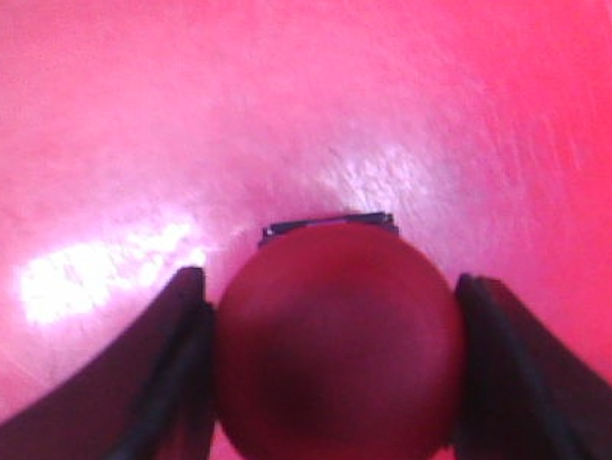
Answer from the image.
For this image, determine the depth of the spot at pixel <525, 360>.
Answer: About 3.6 in
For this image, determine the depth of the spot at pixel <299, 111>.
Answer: About 7.9 in
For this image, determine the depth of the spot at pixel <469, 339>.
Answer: About 4.5 in
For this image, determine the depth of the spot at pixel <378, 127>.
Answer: About 7.9 in
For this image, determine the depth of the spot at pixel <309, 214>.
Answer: About 7.9 in
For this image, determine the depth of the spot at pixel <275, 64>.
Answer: About 7.8 in
